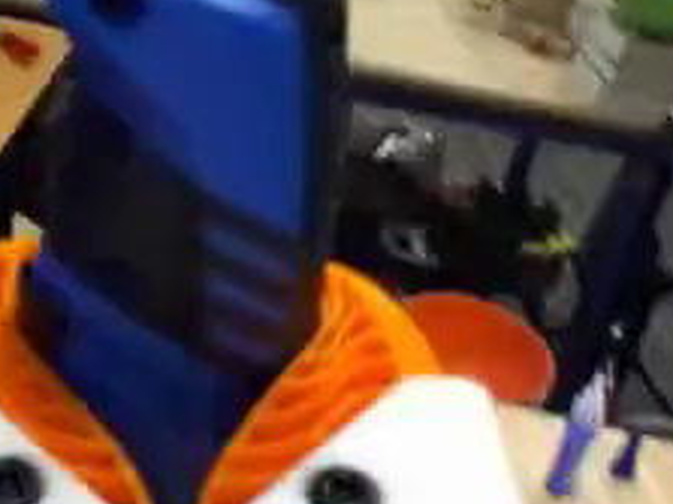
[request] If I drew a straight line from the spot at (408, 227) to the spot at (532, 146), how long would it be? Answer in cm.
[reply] 48.6 centimeters.
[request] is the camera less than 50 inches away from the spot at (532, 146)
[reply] No.
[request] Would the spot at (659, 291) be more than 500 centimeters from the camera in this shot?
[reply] No.
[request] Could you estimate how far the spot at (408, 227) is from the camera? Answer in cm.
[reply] 279.0 centimeters.
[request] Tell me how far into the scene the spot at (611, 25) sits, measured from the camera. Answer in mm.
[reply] 2324 millimeters.
